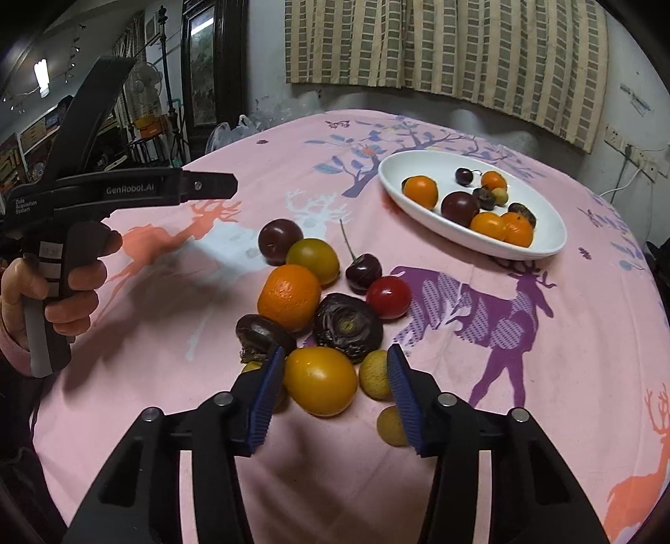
Distance from the dark plum near x=279, y=237 to the cherry near x=362, y=270? Measure in inches. Round it. 3 inches.
Calculate the distance from the red tomato near x=390, y=296 to the spot at pixel x=403, y=278. Measure in inches. Round it. 2 inches.
Tell me if the dark wrinkled fruit near x=348, y=327 is nearer to the camera than 5 inches. Yes or no? No.
Is it the case that the dark plum near x=279, y=237 lies farther from the camera than the yellow-orange fruit near x=320, y=380? Yes or no? Yes.
Length of the straight line joining the spot at pixel x=315, y=259 and the dark wrinkled fruit near x=348, y=327? Measure in inches. Round it. 2 inches.
